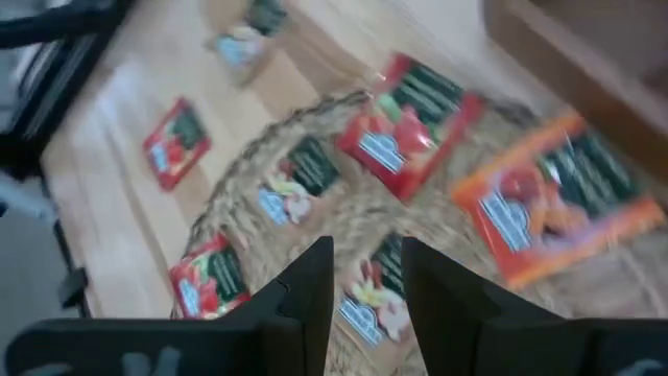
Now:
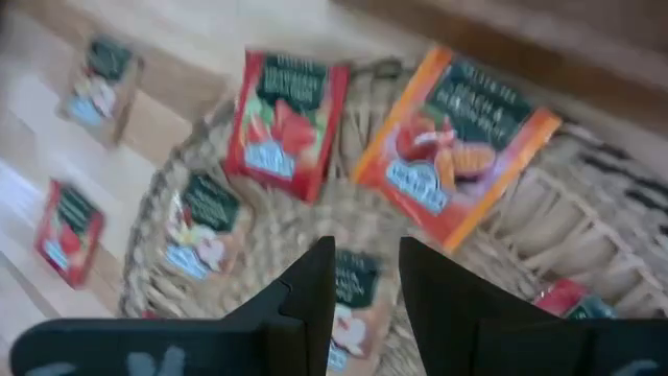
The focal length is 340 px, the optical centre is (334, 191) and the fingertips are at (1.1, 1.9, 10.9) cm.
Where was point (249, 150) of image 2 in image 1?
[365, 136]
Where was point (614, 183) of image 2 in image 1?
out of view
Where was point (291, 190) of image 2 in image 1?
[387, 183]
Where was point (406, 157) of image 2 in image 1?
[505, 194]
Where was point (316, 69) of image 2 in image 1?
[452, 92]
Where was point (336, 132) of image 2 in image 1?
[449, 150]
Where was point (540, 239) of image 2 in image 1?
[597, 310]
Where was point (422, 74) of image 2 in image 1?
[548, 131]
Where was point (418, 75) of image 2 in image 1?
[543, 131]
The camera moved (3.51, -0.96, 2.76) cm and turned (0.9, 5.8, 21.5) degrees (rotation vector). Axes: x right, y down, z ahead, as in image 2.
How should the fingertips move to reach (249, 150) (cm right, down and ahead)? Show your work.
Match in image 1: (365, 136)
Lens distortion: small
Without the rotation = (365, 136) rotated by (-0.9, -5.8, -21.5) degrees = (310, 140)
Parallax in x = 310 - 249 = 61 px
Pixels from centre = 310 - 334 = -24 px
Depth = (focal length * move right - pixels from centre * move ahead) / parallax = (340 * 3.51 - (-24) * 2.76) / 61 = (1193.4 - (-66.24)) / 61 = 1259.64 / 61 = 20.6 cm
Right of the camera = (x - centre x) * depth / focal length = (249 - 334) * 20.6 / 340 = -5.2 cm
Down from the camera = (y - centre y) * depth / focal length = (150 - 191) * 20.6 / 340 = -2.5 cm
From the fingertips = (right, down, depth) - fingertips = (-5.2, -2.5, 20.6) - (1.1, 1.9, 10.9) = (-6.3, -4.4, 9.7) cm
Between the fingers? no
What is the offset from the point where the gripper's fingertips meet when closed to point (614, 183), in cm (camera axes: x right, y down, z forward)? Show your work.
Match in image 1: out of view, so can't triangulate
Depth by eye ~ 14.2 cm
Right of the camera = (x - centre x) * depth / focal length = (614 - 334) * 14.2 / 340 = 11.7 cm
Down from the camera = (y - centre y) * depth / focal length = (183 - 191) * 14.2 / 340 = -0.3 cm
From the fingertips = (right, down, depth) - fingertips = (11.7, -0.3, 14.2) - (1.1, 1.9, 10.9) = (10.6, -2.2, 3.3) cm
Between the fingers? no
